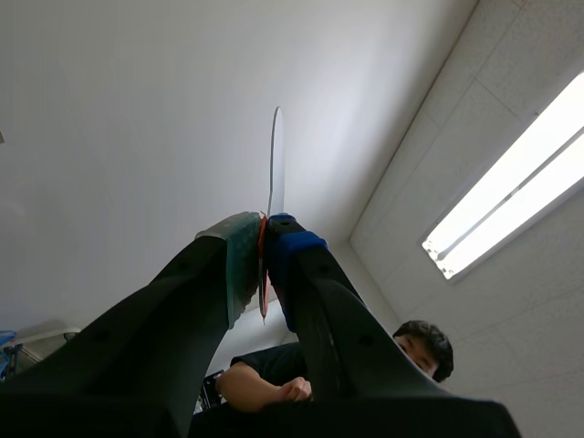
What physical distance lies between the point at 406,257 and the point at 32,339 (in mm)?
2116

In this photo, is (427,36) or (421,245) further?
(421,245)

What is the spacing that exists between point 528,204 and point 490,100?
0.49 m

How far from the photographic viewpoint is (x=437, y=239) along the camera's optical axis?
2059mm

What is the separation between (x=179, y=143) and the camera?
122.1 cm

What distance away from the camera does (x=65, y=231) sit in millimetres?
1311

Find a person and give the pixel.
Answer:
(275, 384)

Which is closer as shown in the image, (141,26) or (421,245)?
(141,26)

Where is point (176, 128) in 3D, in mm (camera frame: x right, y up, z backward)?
(-397, 291, -1165)

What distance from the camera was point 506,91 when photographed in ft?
4.66

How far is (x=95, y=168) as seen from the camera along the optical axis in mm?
1146

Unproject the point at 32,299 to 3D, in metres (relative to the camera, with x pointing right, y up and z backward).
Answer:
(-1.159, -0.362, -1.538)

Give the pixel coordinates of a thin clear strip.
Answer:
[276,155]

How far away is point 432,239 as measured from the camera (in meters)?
2.11

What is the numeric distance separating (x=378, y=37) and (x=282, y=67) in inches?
14.58

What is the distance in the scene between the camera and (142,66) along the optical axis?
37.18 inches

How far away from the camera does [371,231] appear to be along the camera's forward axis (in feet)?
8.13

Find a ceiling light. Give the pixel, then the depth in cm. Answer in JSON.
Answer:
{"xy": [506, 210], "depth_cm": 166.7}

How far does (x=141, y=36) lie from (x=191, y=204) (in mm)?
758

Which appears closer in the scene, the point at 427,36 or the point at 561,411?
the point at 427,36
